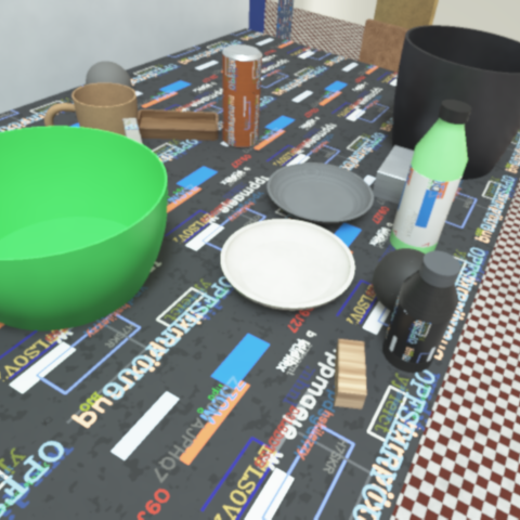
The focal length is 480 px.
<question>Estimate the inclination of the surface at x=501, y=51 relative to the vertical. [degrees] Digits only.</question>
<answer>1</answer>
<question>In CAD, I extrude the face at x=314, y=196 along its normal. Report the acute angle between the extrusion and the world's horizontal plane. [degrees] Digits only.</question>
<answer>90</answer>
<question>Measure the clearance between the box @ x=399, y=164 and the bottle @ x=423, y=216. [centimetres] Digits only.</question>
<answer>5.1</answer>
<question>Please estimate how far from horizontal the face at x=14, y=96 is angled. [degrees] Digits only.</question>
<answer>90</answer>
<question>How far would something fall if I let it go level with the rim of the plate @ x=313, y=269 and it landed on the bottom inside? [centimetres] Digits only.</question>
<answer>1.5</answer>
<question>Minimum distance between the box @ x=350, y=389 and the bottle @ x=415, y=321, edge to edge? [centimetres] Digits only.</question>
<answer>2.3</answer>
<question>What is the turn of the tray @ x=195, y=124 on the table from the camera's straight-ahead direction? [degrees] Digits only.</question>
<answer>83</answer>
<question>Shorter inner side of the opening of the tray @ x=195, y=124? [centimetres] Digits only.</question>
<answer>5.8</answer>
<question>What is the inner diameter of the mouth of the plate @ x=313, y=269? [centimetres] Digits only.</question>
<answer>13.3</answer>
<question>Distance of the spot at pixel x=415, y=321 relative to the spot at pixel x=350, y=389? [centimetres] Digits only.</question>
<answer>7.7</answer>
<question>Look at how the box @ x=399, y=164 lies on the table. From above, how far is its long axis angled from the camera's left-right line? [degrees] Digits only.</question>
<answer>62</answer>
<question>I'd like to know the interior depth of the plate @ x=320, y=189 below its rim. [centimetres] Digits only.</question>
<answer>1.6</answer>
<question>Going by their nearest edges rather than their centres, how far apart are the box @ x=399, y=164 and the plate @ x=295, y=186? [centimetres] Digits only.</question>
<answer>0.8</answer>
